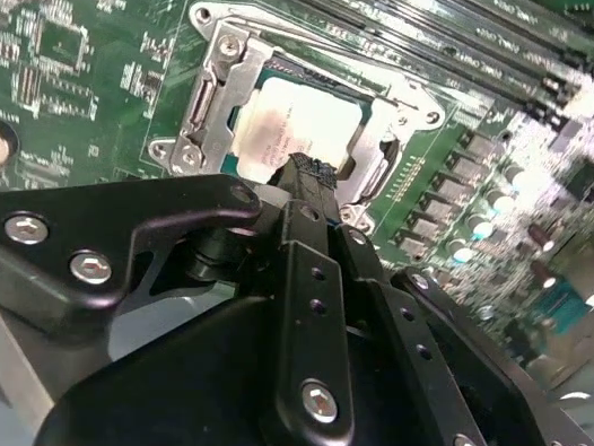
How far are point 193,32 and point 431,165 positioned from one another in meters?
0.107

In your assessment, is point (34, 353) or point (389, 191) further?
point (389, 191)

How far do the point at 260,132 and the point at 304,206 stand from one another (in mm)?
55

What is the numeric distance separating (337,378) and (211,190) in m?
0.054

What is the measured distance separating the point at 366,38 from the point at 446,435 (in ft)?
0.431

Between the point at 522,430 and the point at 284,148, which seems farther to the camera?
the point at 284,148

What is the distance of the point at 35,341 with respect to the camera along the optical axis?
0.064 metres

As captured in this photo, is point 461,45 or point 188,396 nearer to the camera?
point 188,396

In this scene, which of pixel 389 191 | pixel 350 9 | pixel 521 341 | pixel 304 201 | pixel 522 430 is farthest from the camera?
pixel 521 341

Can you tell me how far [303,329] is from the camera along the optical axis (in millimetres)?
75

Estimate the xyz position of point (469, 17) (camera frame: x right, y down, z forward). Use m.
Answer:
(0.060, -0.071, 0.155)

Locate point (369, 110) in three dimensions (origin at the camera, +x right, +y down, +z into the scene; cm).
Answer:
(2.7, -4.2, 16.7)

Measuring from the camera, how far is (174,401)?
60mm

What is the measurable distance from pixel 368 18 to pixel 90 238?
0.408 ft

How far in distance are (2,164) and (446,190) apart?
18.5cm

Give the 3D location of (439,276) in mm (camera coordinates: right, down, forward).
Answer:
(68, 25, 217)

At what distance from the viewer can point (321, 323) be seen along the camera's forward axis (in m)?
0.079

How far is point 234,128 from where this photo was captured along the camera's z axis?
6.66 inches

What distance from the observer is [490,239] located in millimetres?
209

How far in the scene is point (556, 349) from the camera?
0.223 metres

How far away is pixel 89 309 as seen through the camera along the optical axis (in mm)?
64

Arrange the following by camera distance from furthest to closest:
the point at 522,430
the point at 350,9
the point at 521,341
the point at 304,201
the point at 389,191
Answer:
the point at 521,341 > the point at 389,191 > the point at 350,9 > the point at 304,201 > the point at 522,430

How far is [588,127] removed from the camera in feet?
0.591
